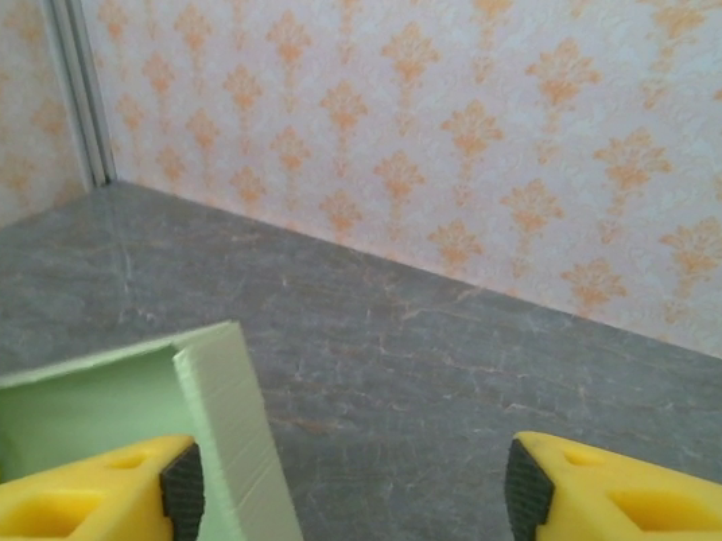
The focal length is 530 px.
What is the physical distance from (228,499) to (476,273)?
1.416 ft

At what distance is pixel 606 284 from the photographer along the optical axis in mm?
504

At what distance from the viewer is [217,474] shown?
179 millimetres

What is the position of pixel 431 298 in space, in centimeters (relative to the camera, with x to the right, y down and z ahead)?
(7.2, 2.8, 54.4)

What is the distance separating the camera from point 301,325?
499 mm

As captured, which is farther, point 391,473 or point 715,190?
point 715,190

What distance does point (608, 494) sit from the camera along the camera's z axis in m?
0.069

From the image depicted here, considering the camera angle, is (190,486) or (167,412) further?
(167,412)

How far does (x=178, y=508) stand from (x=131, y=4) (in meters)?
0.726

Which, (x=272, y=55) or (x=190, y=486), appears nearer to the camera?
(x=190, y=486)

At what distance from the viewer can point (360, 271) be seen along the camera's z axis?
1.913 ft

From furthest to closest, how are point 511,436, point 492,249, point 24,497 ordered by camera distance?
point 492,249 → point 511,436 → point 24,497

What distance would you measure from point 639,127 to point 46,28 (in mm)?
729

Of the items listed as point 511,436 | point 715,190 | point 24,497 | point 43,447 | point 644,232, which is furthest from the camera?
point 644,232

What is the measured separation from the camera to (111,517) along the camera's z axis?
63 millimetres

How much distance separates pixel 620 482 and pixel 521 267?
486mm

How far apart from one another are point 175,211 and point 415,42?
1.264ft

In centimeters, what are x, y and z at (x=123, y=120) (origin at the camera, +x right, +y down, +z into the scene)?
(-34.6, -21.9, 75.2)

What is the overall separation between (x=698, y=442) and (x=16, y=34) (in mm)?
860

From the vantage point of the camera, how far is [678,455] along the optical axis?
1.260ft

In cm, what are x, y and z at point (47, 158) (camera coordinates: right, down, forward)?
(-45.3, -16.3, 74.4)

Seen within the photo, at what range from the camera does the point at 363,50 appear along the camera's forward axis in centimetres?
52.2

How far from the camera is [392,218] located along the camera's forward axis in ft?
1.942
